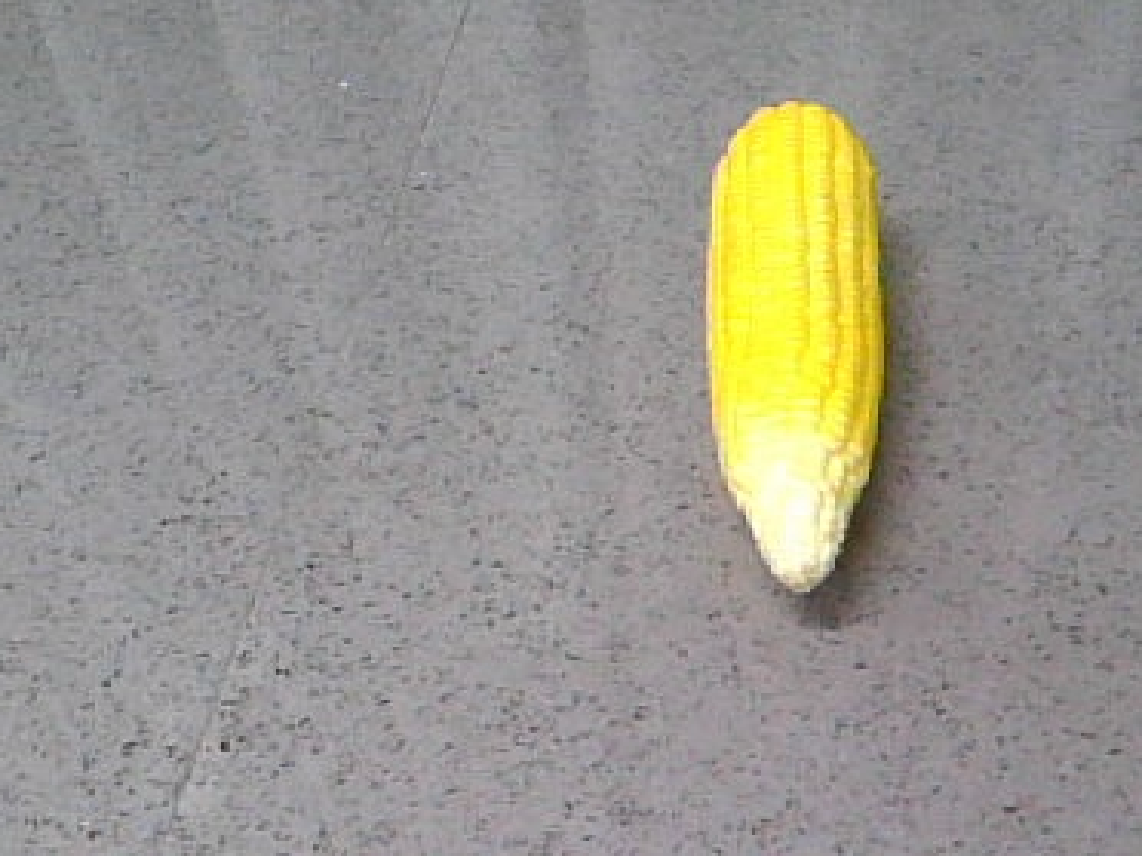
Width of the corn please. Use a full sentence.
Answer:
To fit around the corn, the fingers should spread 1.8 in.
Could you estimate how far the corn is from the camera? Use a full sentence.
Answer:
The distance between the camera and the corn comes out to 16.2 in.
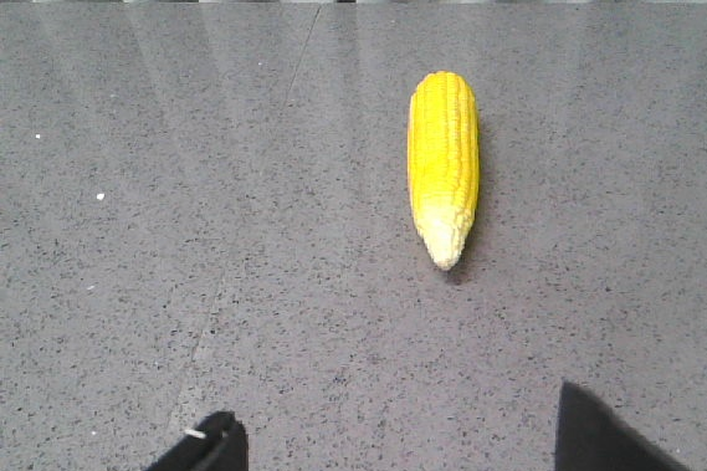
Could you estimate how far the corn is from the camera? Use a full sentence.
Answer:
The distance between the camera and the corn comes out to 16.5 in.
